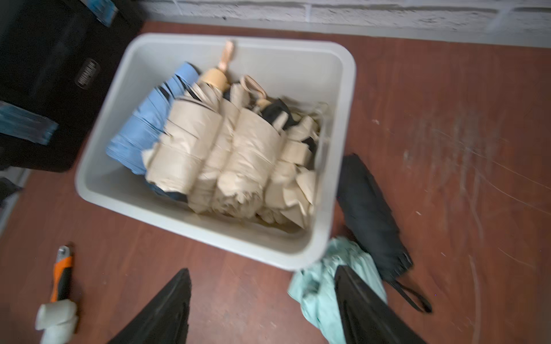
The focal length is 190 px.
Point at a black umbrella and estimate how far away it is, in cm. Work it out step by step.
Location: (370, 208)
Opposite edges: (361, 248), (399, 228)
Apparent span = sqrt((399 - 361)^2 + (248 - 228)^2) = 43 px
Physical span: about 5.4 cm
Depth = focal length * physical span / apparent span = 190 * 5.4 / 43 = 23.9 cm
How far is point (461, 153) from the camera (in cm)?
28.7
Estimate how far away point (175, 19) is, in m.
0.463
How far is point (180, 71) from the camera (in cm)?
27.5
